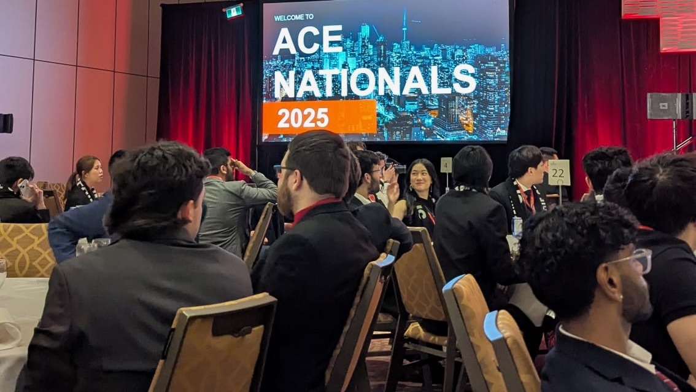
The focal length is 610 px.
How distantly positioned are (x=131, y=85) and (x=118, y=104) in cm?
35

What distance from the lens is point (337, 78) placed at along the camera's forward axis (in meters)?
7.25

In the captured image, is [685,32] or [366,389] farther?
[685,32]

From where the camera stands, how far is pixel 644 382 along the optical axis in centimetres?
106

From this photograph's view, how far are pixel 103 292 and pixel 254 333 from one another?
1.03ft

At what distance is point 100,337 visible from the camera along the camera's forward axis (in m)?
1.22

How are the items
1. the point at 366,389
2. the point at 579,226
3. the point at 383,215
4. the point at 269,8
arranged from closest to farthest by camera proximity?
the point at 579,226 → the point at 366,389 → the point at 383,215 → the point at 269,8

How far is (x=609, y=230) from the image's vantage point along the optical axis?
3.68 feet

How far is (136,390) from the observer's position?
1249 mm

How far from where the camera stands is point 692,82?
665 centimetres

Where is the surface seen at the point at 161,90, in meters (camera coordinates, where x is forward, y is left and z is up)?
(8.58, 2.61, 1.47)

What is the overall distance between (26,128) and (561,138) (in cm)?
631

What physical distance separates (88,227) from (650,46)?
20.9 feet

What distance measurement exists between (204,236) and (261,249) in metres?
0.38

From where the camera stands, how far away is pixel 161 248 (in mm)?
1325

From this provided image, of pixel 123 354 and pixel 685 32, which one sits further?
pixel 685 32

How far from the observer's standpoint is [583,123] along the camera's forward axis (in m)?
6.93

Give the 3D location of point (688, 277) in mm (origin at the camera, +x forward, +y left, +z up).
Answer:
(1376, -763, -182)

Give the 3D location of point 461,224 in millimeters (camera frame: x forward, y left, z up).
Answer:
(2883, -532, -134)

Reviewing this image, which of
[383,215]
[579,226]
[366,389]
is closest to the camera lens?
[579,226]

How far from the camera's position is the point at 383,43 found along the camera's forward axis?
716cm

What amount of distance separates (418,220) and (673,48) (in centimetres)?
386

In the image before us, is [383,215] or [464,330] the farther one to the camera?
[383,215]
